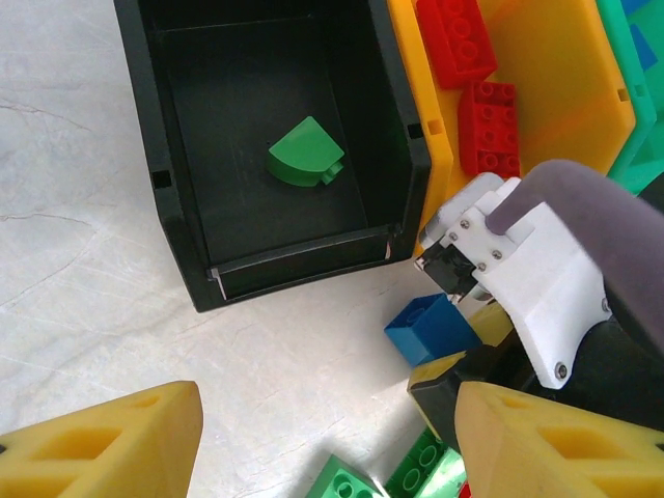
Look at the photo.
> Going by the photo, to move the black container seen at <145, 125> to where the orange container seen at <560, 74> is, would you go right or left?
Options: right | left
right
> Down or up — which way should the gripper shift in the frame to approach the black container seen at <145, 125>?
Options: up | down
up
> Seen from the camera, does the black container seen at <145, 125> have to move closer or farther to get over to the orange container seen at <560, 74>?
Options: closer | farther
farther
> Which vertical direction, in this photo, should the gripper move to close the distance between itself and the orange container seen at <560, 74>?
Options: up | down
up
